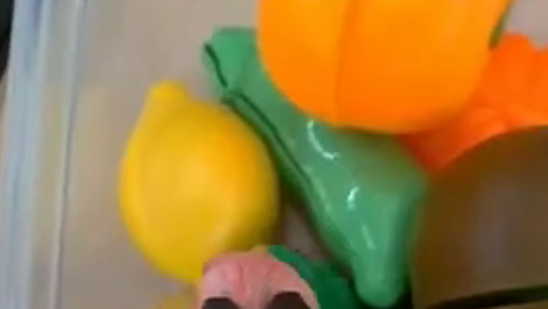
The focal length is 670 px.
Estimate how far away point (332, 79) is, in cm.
13.6
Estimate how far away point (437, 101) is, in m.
0.138
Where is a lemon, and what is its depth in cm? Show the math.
Location: (190, 182)
Edge pixels: (122, 154), (277, 231)
Size in pixels = √((277 − 122)² + (231 − 154)²) = 173 px
Real size ≈ 4.4 cm
Distance = focal length × real size ÷ size in pixels = 670 × 4.4 ÷ 173 = 17.0 cm
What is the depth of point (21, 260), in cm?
14.1
